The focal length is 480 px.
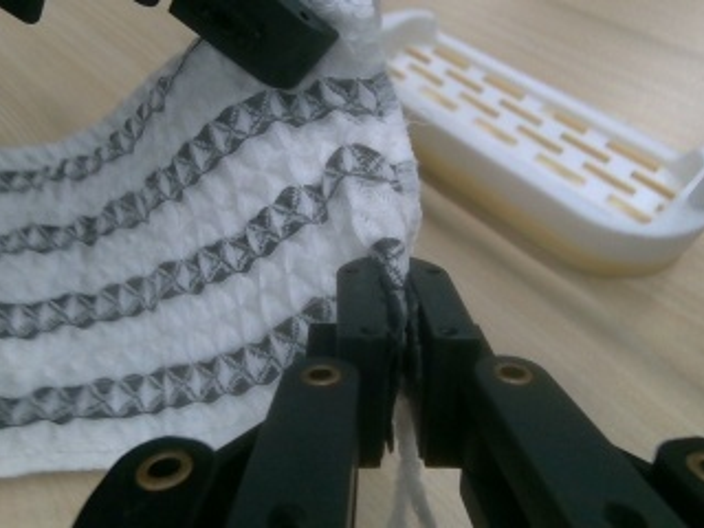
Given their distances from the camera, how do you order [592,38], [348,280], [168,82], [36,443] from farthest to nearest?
[592,38] → [168,82] → [36,443] → [348,280]

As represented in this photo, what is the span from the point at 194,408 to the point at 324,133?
81mm

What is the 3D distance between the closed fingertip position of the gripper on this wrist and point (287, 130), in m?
0.050

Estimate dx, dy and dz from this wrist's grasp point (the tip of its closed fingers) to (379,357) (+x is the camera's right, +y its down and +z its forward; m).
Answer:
(-0.002, 0.008, -0.037)

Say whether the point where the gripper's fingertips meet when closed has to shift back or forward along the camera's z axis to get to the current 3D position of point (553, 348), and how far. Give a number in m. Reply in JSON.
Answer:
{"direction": "forward", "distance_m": 0.047}

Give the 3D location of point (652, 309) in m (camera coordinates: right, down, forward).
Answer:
(0.104, 0.016, 0.167)

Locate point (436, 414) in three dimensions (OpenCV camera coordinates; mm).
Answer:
(14, 24, 78)

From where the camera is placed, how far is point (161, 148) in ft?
0.553

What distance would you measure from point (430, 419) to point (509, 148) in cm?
14.9

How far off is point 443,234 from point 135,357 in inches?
4.63

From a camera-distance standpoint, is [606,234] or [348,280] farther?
[606,234]

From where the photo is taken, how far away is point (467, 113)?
0.689 feet

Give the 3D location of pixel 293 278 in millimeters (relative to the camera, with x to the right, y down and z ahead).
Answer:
(-15, 4, 122)

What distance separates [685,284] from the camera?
0.565 feet

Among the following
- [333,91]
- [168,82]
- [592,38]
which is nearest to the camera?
[333,91]

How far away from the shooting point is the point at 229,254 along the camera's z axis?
142mm

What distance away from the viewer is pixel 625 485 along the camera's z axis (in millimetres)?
49

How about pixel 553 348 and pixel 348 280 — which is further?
pixel 553 348

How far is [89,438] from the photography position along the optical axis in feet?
0.432

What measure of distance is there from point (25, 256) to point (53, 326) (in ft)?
0.122

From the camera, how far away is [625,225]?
0.155 metres

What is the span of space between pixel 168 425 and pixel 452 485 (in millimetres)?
77

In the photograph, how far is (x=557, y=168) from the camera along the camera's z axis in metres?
0.190

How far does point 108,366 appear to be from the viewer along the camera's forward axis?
14.8 centimetres

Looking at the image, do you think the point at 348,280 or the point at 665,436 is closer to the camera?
the point at 348,280

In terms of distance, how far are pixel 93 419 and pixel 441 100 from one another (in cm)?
18.3

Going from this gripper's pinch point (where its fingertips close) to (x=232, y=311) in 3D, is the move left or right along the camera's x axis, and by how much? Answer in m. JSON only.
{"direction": "left", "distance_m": 0.040}
